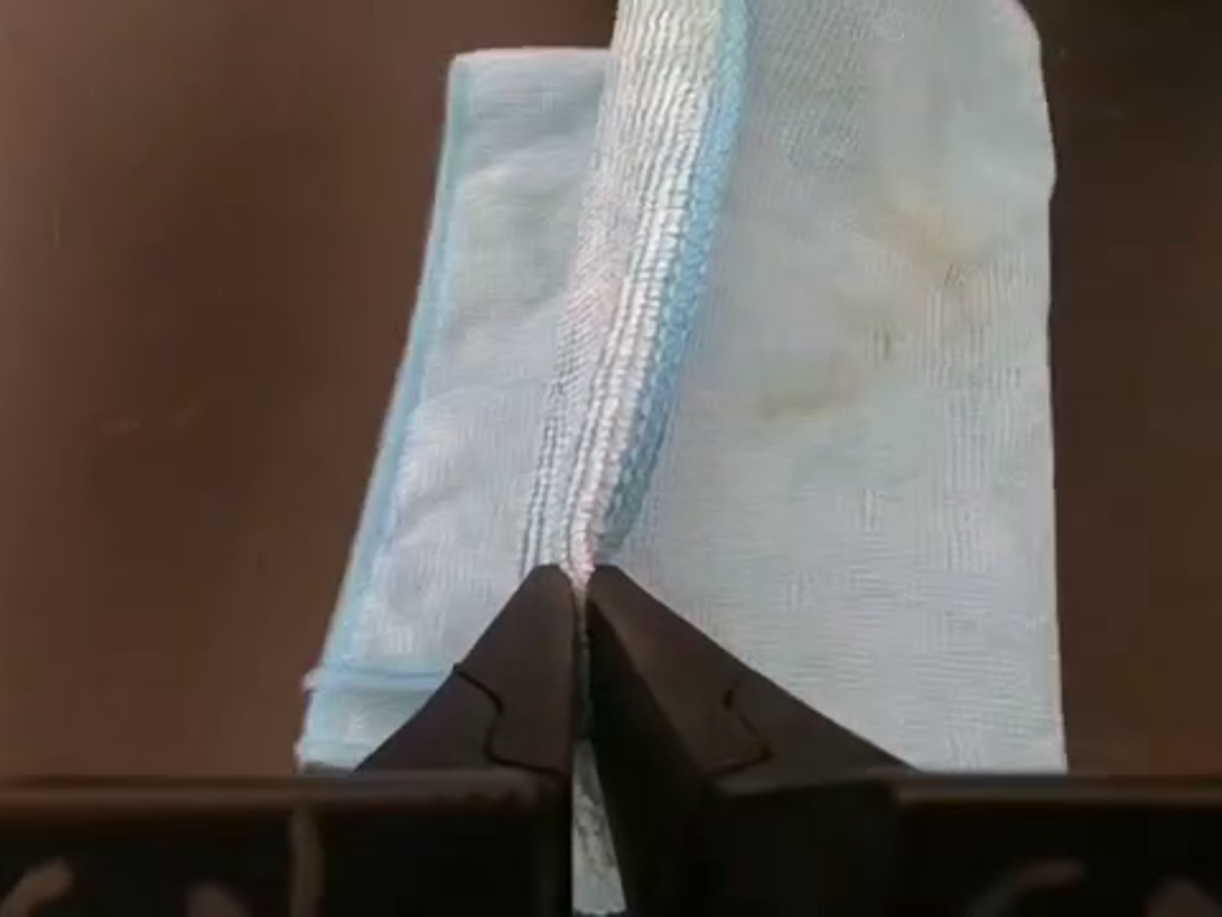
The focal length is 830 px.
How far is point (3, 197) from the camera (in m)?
0.264
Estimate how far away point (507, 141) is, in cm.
23.3
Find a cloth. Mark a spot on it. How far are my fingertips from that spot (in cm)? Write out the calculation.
Where the fingertips would meet: at (579, 610), depth ≈ 11.0 cm
Cloth: at (777, 416), depth ≈ 19.2 cm
Forward = object depth − fingertip depth = 19.2 − 11.0 = 8.2 cm
Right of the fingertips ≈ 5.4 cm
Down from the fingertips ≈ -3.1 cm
Total distance = √(forward² + right² + down²) = √(8.2² + 5.4² + (-3.1)²) = 10.3 cm
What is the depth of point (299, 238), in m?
0.238
